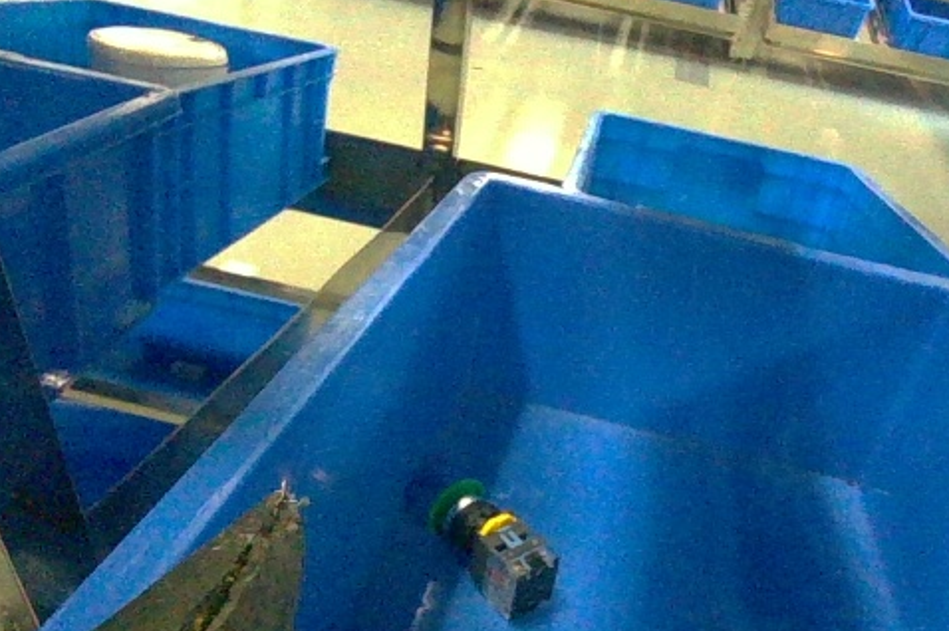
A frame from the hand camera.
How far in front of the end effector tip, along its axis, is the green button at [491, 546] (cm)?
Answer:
23.5
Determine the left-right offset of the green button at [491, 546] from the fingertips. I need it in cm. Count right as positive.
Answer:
-5.0
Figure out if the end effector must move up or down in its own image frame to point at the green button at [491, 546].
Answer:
down
